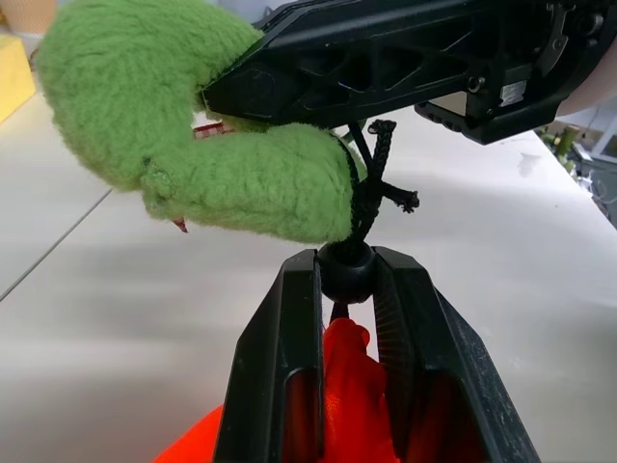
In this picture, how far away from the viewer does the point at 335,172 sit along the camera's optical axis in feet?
0.267

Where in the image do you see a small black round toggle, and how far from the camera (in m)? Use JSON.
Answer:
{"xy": [346, 270], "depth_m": 0.094}

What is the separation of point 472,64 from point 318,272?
65 millimetres

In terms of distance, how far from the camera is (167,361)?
16.2 centimetres

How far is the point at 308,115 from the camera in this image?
91 millimetres

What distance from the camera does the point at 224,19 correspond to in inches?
3.22

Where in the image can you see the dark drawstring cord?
(371,188)

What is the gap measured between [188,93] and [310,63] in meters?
0.028

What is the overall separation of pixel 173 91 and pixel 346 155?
0.128ft

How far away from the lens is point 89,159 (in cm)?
7.3

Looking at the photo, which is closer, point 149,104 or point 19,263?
point 149,104

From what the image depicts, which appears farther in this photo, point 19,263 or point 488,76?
point 19,263

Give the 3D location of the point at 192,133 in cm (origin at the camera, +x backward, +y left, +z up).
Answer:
(-7.9, 2.4, 2.1)

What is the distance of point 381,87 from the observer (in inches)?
3.52

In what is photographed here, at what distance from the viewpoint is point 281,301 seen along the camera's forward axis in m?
0.078

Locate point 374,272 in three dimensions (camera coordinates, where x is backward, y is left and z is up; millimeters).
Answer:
(-97, -17, -10)

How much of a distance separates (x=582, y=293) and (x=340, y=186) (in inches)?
9.09

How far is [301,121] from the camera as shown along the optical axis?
0.301ft

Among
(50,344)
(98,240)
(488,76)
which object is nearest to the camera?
(488,76)
